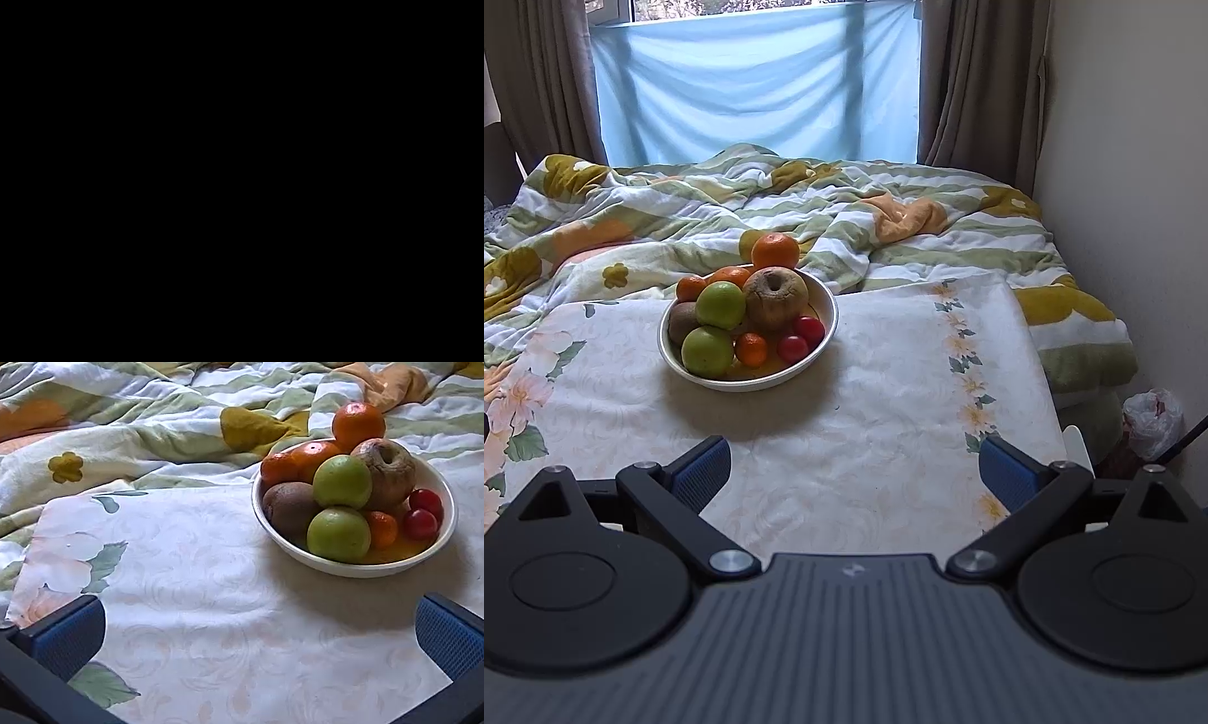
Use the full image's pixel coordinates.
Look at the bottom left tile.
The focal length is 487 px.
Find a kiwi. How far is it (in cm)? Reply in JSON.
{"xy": [289, 503], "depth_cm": 43.0}
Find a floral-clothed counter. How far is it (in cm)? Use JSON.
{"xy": [208, 620], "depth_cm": 38.1}
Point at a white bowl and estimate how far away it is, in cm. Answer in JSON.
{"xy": [445, 536], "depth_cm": 40.0}
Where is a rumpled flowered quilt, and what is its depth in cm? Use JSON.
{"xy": [0, 451], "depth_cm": 85.0}
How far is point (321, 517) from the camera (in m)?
0.402
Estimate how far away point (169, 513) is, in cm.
48.9
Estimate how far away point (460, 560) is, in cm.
42.4
